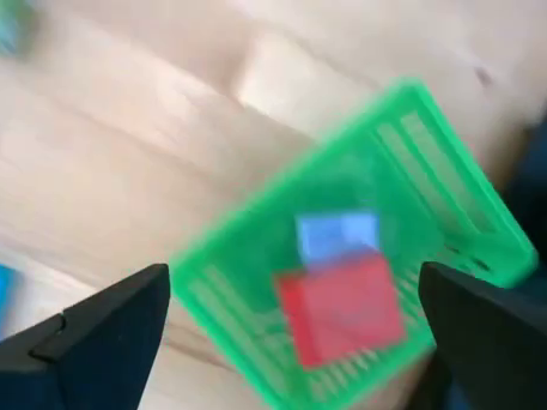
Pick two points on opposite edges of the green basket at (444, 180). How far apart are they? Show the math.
Actual span ≈ 15.3 cm
Edges: (229, 360), (478, 166)
Span in pixels = √((478 - 229)² + (360 - 166)²) = 316 px
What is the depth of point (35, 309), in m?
0.241
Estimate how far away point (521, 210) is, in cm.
22.4
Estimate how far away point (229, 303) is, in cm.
24.4
